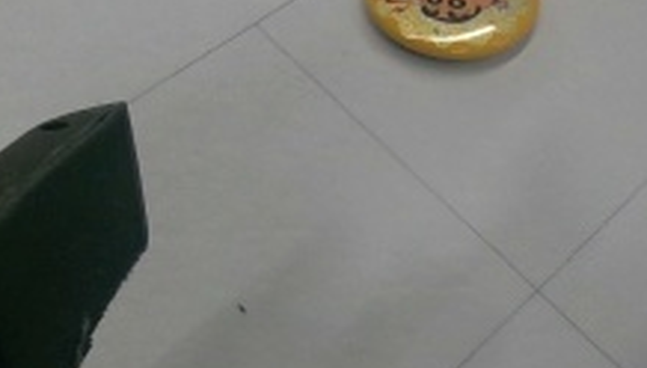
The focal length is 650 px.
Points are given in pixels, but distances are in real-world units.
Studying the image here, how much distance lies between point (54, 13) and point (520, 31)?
4.54 inches

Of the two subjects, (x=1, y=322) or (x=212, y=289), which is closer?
(x=1, y=322)

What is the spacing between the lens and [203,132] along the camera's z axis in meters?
0.148

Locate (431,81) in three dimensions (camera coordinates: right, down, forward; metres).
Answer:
(0.026, -0.024, 0.153)

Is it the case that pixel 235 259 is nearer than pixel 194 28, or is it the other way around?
pixel 235 259

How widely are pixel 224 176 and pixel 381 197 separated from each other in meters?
0.034

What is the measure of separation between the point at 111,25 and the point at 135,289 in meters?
0.071

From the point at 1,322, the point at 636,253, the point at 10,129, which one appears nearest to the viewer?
the point at 1,322

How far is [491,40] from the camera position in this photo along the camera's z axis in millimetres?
151

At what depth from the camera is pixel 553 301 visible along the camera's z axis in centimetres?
12.6

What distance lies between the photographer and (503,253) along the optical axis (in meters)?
0.131

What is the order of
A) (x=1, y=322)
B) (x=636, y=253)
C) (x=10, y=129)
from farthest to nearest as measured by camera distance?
(x=10, y=129), (x=636, y=253), (x=1, y=322)

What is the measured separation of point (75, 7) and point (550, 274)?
5.17 inches

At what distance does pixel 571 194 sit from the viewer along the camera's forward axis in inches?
5.39

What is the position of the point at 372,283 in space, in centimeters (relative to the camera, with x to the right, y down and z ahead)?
(1.0, 2.0, 13.0)

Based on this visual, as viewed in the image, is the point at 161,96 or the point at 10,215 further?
the point at 161,96

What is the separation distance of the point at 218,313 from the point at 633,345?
82 millimetres

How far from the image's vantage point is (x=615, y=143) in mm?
143

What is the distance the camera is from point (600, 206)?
0.444ft

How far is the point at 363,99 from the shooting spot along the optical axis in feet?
0.495

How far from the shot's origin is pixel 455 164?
0.466 ft

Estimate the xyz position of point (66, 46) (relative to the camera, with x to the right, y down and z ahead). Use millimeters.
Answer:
(-62, -33, 162)

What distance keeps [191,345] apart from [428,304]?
4.7cm
